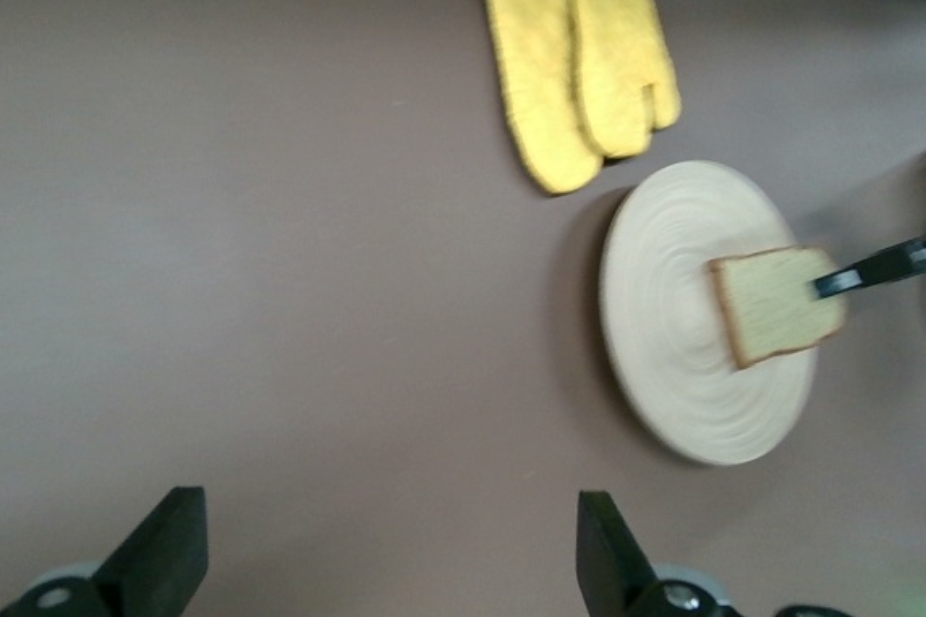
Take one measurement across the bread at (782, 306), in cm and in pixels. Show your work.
Real size ≈ 10.9 cm
Edge pixels: (769, 252), (794, 351)
Size in the image = √((794 - 769)² + (351 - 252)²) = 102 px
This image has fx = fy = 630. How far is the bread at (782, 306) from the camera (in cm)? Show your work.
Depth = focal length · real size / size in the image = 630 · 10.9 / 102 = 67.3 cm
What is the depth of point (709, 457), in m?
0.601
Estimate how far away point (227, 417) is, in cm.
41.3
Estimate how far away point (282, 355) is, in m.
0.440
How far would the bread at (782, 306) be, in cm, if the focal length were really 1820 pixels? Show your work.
Depth = focal length · real size / size in the image = 1820 · 10.9 / 102 = 194.5 cm
